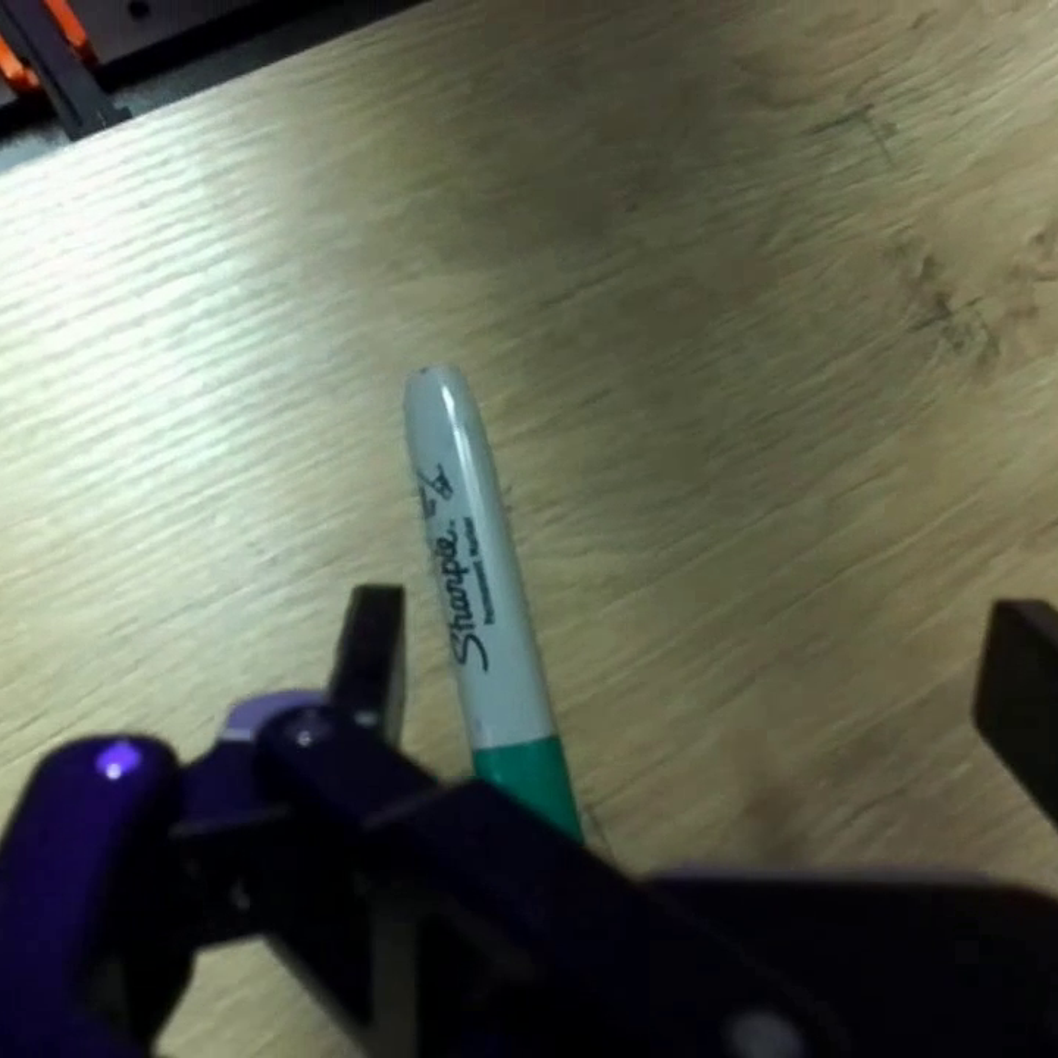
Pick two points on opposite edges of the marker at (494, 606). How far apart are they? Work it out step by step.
Actual span ~ 1.9 cm
Edges: (447, 618), (527, 599)
Span in pixels = sqrt((527 - 447)**2 + (618 - 599)**2) = 82 px
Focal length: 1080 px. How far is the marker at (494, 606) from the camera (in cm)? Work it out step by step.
Depth = focal length * actual span / span in pixels = 1080 * 1.9 / 82 = 25.0 cm
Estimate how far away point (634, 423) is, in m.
0.275
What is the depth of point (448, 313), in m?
0.273
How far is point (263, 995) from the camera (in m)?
0.244
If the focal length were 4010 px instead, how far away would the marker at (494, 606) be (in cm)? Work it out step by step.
Depth = focal length * actual span / span in pixels = 4010 * 1.9 / 82 = 92.9 cm
